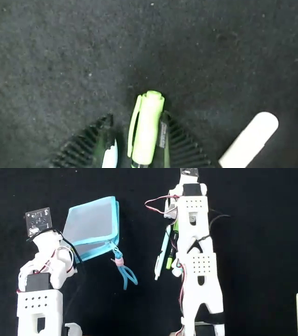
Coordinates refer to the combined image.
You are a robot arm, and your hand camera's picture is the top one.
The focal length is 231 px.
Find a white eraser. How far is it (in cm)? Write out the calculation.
Location: (249, 145)
Opposite edges: (238, 135), (258, 152)
Apparent size = sqrt((258 - 238)^2 + (152 - 135)^2) = 26 px
Physical size ≈ 1.4 cm
Distance from the camera = focal length * physical size / apparent size = 231 * 1.4 / 26 = 12.4 cm
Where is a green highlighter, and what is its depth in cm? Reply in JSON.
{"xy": [146, 127], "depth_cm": 12.6}
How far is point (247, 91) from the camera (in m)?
0.124
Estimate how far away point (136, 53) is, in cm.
12.4
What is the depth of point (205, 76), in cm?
12.4
